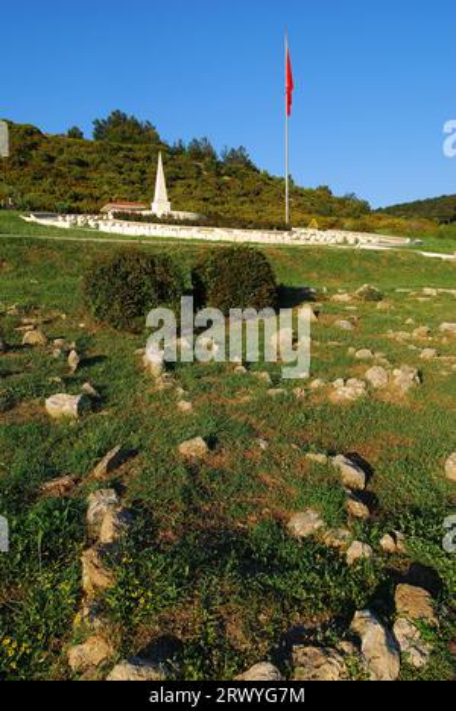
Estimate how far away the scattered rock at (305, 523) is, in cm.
417.2
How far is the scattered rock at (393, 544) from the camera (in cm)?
400.0
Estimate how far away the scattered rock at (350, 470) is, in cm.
475.0
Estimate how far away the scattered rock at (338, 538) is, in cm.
403.5
